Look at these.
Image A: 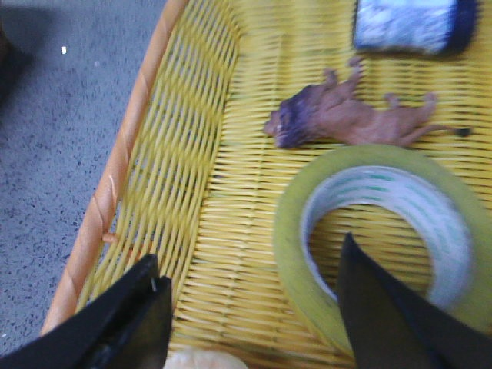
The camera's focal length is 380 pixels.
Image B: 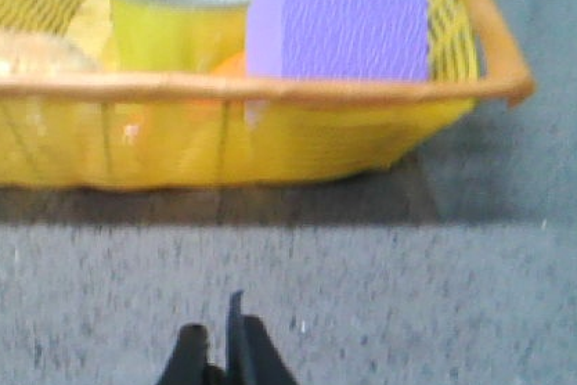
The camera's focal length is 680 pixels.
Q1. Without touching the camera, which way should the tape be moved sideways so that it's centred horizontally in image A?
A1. Left

